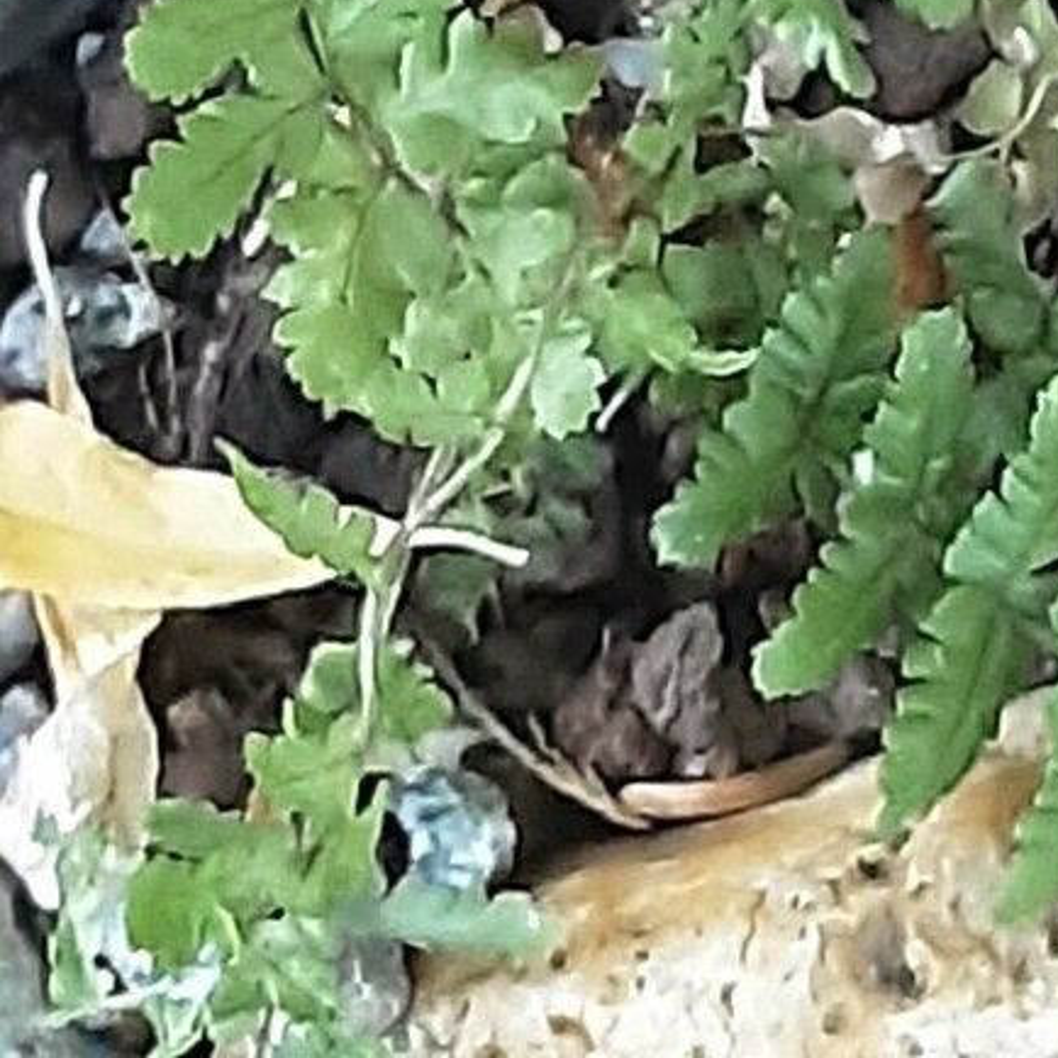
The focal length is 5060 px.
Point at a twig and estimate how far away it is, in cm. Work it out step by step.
Position in the image: (530, 756)
Opposite edges: (422, 654), (642, 830)
Size in pixels = √((642 - 422)² + (830 - 654)²) = 282 px
Physical size ≈ 2.2 cm
Distance = focal length · physical size / size in pixels = 5060 · 2.2 / 282 = 39.5 cm
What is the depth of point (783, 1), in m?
0.377
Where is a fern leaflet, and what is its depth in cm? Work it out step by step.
Position in the image: (886, 515)
Opposite edges: (803, 691), (964, 330)
Size in pixels = √((964 - 803)² + (691 - 330)²) = 395 px
Physical size ≈ 2.9 cm
Distance = focal length · physical size / size in pixels = 5060 · 2.9 / 395 = 37.1 cm
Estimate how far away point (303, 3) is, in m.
0.352
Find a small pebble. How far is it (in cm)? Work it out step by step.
Position in the image: (457, 827)
Opposite edges: (410, 776), (500, 878)
Size in pixels = √((500 - 410)² + (878 - 776)²) = 136 px
Physical size ≈ 1.1 cm
Distance = focal length · physical size / size in pixels = 5060 · 1.1 / 136 = 40.9 cm
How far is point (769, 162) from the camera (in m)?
0.388
